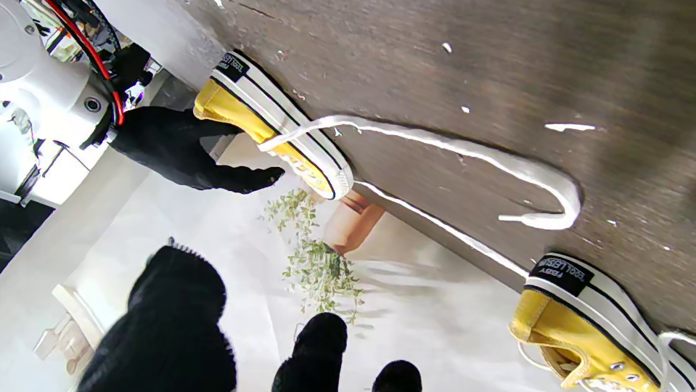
- What's the range from the camera to pixel [25, 361]? Answer in a sentence.
- Pixel [25, 361] sits 80.7 cm from the camera.
- Taking 20 cm as the threshold, is pixel [510, 386] beyond it from the camera? Answer yes or no.
- yes
- Pick the farther one: pixel [324, 78] or pixel [453, 107]. Answer in a sentence.
- For pixel [324, 78] versus pixel [453, 107], the deeper object is pixel [324, 78].
- Range to pixel [168, 129]? Answer in a sentence.
- The distance between the lens and pixel [168, 129] is 41.8 cm.
